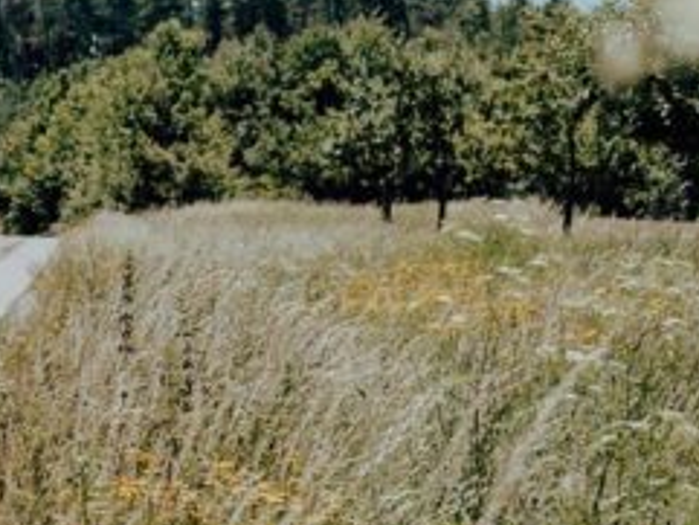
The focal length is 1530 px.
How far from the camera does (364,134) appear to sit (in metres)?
63.4

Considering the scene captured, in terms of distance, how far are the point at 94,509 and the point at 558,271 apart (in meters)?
4.80

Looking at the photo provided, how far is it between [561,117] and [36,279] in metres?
30.2

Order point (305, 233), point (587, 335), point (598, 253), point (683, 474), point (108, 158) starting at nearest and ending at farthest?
point (683, 474), point (587, 335), point (598, 253), point (305, 233), point (108, 158)

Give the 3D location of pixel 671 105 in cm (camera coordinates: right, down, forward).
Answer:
(32, -16, 161)

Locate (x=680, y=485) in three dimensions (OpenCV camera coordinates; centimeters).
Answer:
(111, 77, 550)

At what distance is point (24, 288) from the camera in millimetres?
24452

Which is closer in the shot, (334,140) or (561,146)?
(561,146)

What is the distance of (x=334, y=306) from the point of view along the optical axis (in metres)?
12.6

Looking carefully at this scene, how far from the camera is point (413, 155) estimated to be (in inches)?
2464

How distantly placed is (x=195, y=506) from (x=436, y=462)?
1.15 metres

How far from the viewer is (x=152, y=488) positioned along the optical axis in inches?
201

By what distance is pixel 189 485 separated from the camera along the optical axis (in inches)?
232

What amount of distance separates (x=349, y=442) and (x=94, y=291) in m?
10.6

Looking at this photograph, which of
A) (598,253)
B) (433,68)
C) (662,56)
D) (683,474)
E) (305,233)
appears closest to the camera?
(662,56)

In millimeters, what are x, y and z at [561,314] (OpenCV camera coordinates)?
(1040, 262, 7943)

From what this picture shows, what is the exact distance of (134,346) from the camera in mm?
8102

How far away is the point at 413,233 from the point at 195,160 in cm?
5364

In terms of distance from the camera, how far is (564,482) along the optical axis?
508 cm

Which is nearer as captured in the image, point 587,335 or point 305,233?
point 587,335

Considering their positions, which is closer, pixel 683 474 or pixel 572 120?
pixel 683 474

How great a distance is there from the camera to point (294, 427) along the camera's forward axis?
6.68 meters

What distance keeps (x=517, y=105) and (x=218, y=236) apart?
35.1 m
